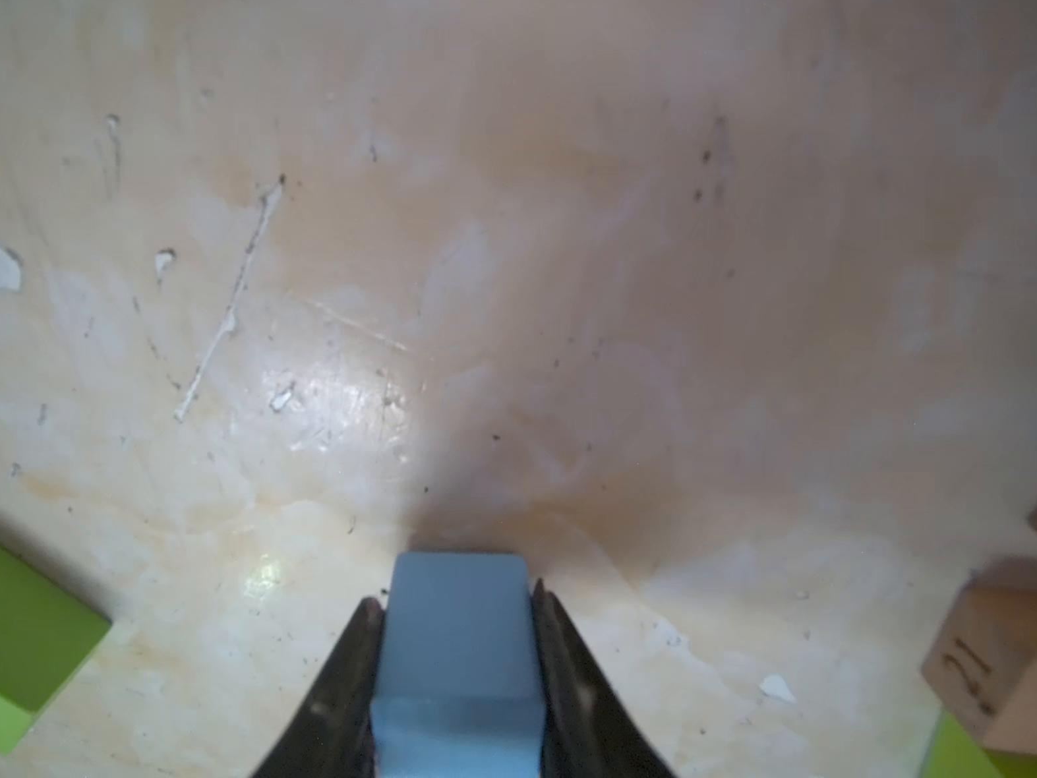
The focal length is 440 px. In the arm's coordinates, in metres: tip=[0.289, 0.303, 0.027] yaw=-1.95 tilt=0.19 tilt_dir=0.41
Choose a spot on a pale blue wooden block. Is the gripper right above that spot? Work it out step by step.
Pale blue wooden block: pixel (458, 651)
Spot straight below the gripper: (460, 624)
Offset right in the picture ≈ 0.001 m
Offset up in the picture ≈ 0.009 m (measured in the arm's xy plane; from this camera angle, the point appears below the landing spot)
Picture right, in the arm's axes = (cos(yaw), sin(yaw)) = (cos(-1.95), sin(-1.95)) = (-0.370, -0.929)
Picture up, in the arm's axes = (-sin(yaw), cos(yaw)) = (0.929, -0.370)
Move = offset right * picture right + offset up * picture up = 0.001 * (-0.370, -0.929) + 0.009 * (0.929, -0.370) = (0.008, -0.004) m
Goal = tip + move = (0.289, 0.303) + (0.008, -0.004) = (0.297, 0.299) m
Length of the move = sqrt(0.008^2 + (-0.004)^2) = 0.009 m
Lined up (within 0.02 m)? 0.009 < 0.02, so yes
